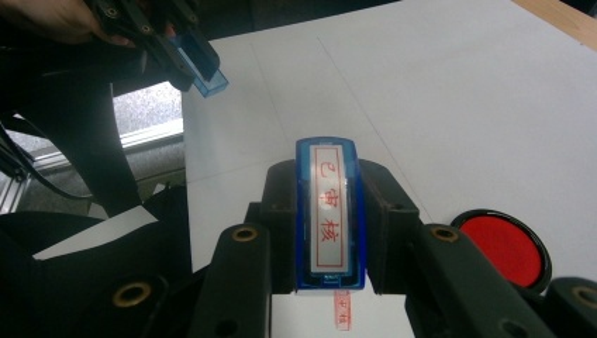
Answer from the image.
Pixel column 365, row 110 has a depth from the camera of 34.0 centimetres.
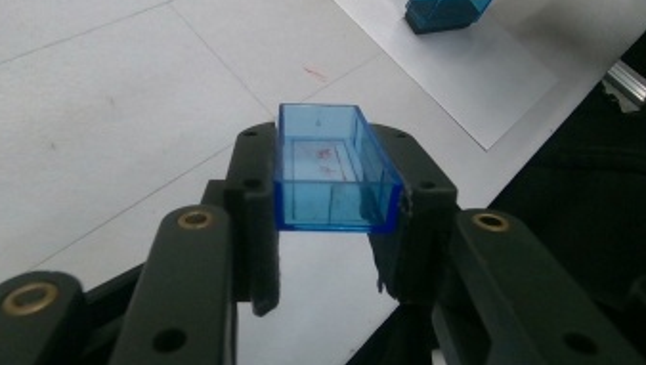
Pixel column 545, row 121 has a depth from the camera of 28.4 centimetres.
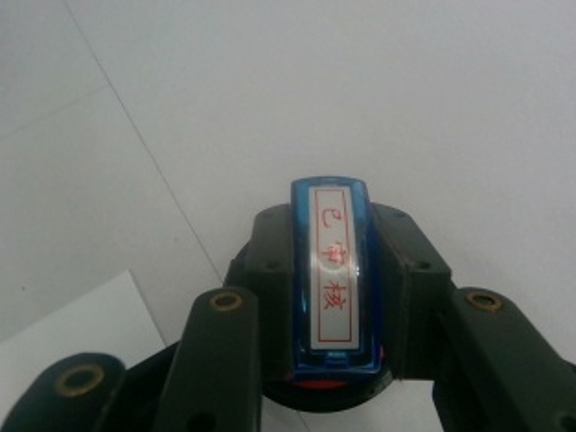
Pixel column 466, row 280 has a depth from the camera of 15.1 centimetres.
